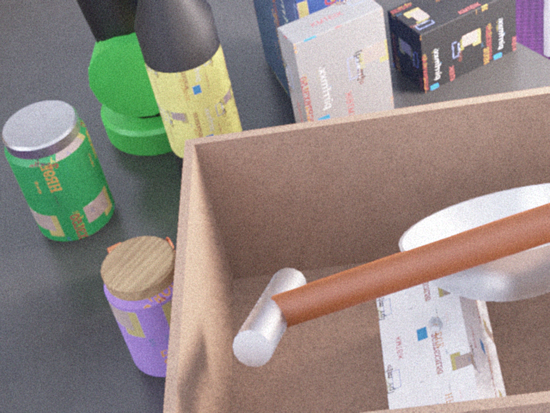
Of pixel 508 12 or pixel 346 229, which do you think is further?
pixel 508 12

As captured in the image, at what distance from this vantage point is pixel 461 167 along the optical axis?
861mm

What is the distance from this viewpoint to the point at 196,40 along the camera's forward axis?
37.02 inches

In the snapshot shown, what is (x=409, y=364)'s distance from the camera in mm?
750

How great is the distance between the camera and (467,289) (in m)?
0.704

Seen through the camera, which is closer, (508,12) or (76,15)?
(508,12)

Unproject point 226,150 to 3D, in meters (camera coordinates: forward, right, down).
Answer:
(0.845, -0.041, -0.047)

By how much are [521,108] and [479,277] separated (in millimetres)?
194

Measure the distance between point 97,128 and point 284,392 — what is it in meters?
0.458

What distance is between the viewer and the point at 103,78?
1054mm

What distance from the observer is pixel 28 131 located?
970 millimetres

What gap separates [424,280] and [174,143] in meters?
0.425

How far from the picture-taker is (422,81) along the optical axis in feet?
3.623

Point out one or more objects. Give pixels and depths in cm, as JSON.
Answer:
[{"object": "hammer", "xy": [381, 279], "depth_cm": 67.8}]

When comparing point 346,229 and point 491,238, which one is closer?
point 491,238

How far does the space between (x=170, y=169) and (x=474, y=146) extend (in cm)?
37.3

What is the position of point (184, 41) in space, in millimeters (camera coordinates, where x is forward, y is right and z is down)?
(935, -84, -152)

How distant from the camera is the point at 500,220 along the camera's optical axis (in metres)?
0.656
